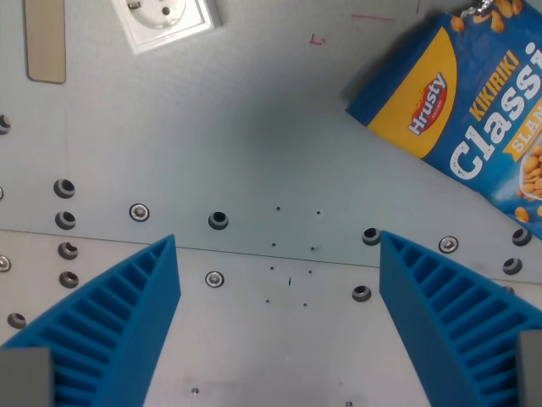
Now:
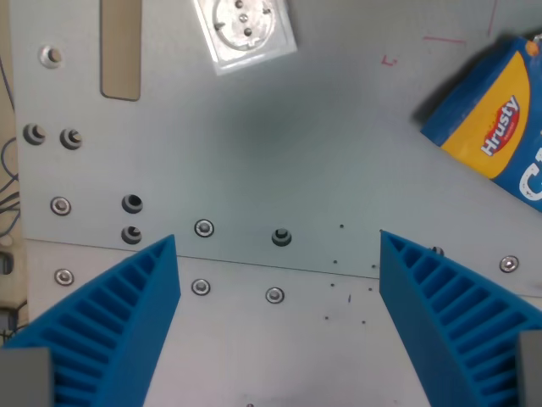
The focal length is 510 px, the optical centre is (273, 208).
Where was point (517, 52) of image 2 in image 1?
[441, 28]
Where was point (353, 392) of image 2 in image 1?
[299, 375]
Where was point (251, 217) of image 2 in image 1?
[186, 201]
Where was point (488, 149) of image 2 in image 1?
[415, 128]
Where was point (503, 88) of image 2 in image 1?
[429, 65]
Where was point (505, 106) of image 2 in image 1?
[432, 84]
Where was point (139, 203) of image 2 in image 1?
[72, 188]
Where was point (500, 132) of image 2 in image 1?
[428, 111]
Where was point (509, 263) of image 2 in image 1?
[449, 243]
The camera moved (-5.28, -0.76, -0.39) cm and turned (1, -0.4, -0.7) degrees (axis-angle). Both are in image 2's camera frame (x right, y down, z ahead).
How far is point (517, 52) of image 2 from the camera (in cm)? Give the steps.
In image 1: (441, 28)
Lens distortion: small
Corrected for the turn = (441, 28) rotated by (-1, 0.4, 0.7) degrees = (446, 40)
Disparity in x = 446 - 517 = -71 px
Pixels from centre = 446 - 273 = 173 px
Depth = (focal length * move right - pixels from centre * move ahead) / disparity = (510 * (-5.28) - 173 * (-0.39)) / (-71) = (-2692.8 - (-67.47)) / (-71) = -2625.33 / (-71) = 37.0 cm
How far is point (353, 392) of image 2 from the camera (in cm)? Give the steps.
In image 1: (299, 375)
Lens distortion: small
Corrected for the turn = (299, 375) rotated by (-1, 0.4, 0.7) degrees = (301, 385)
Disparity in x = 301 - 353 = -52 px
Pixels from centre = 301 - 273 = 28 px
Depth = (focal length * move right - pixels from centre * move ahead) / disparity = (510 * (-5.28) - 28 * (-0.39)) / (-52) = (-2692.8 - (-10.92)) / (-52) = -2681.88 / (-52) = 51.6 cm
